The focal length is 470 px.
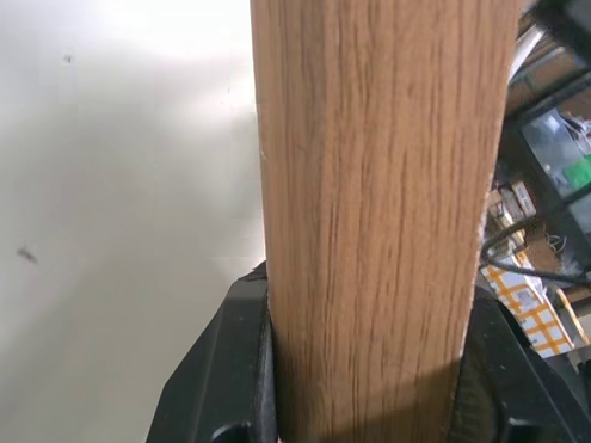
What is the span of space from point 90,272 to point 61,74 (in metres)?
0.082

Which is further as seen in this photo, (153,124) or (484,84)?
(153,124)

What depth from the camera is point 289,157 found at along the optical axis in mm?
61

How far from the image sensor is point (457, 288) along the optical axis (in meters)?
0.062

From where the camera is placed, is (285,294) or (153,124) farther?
(153,124)

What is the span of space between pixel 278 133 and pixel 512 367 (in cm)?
4.4

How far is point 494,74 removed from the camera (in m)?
0.057

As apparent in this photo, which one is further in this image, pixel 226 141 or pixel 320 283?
pixel 226 141

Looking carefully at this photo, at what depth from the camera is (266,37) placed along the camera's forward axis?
61mm

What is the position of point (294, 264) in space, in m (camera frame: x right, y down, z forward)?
(0.000, 0.006, 0.064)

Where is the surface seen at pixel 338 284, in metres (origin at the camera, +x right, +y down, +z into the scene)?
(0.006, 0.008, 0.062)

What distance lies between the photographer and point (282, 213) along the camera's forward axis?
6.4 centimetres

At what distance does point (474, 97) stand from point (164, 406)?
0.181 feet

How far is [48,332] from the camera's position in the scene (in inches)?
5.13

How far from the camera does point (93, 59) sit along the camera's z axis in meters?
0.197

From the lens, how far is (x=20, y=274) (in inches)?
5.23

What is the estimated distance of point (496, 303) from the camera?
7.6cm

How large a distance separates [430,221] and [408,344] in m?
0.018

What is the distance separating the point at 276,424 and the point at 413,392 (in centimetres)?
2.4

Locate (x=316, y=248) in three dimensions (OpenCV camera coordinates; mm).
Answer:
(3, 4, 61)
